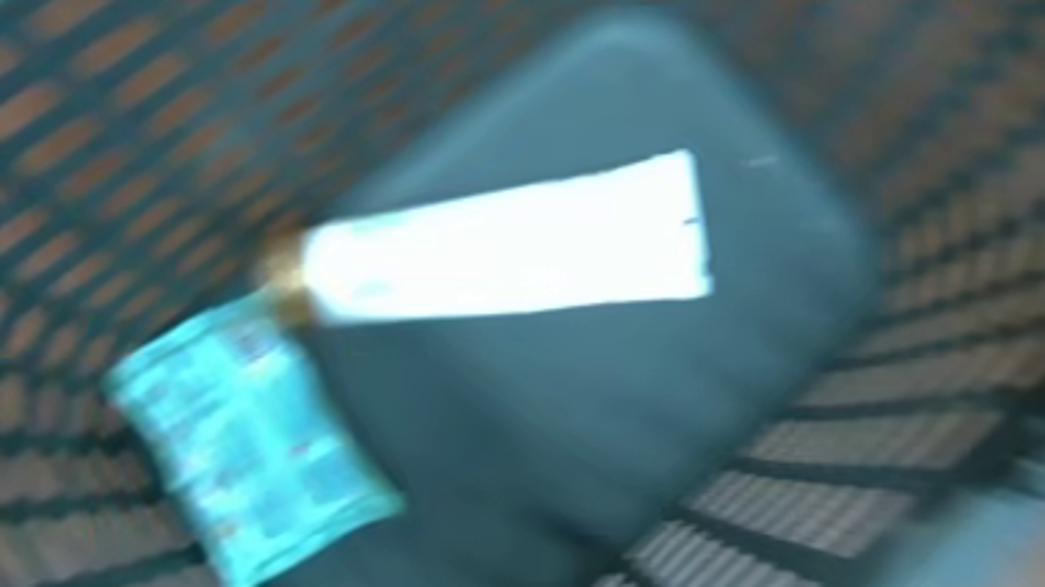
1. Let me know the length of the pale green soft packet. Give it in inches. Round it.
I'd guess 5 inches.
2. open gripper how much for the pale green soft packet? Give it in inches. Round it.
3 inches
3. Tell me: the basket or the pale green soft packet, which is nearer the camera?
Going with the basket.
